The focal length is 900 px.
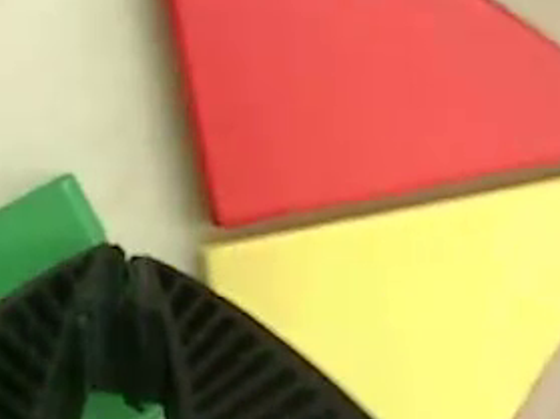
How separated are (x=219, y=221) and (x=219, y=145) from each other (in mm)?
10

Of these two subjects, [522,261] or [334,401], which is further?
[522,261]

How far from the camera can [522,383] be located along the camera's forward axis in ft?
0.439

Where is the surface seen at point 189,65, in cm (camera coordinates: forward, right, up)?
(12.2, -1.2, 2.0)

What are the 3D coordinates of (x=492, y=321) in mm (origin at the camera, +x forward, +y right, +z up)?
(132, 29, -15)

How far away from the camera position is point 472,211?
130mm

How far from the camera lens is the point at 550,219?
133mm

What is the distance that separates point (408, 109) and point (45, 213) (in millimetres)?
52

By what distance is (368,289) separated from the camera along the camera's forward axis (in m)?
0.128

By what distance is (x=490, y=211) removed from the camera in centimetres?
13.1

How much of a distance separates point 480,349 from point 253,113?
4.5 cm

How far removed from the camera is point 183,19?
0.397 ft

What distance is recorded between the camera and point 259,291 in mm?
126

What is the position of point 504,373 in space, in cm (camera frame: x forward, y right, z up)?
(13.3, 3.1, -2.2)

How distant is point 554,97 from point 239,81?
45 millimetres

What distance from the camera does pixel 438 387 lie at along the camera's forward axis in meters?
0.132

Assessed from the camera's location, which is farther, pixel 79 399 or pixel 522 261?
pixel 522 261

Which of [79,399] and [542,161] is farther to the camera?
[542,161]

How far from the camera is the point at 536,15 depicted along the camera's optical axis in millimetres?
131

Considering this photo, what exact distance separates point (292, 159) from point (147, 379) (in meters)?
0.035

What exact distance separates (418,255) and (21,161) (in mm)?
57
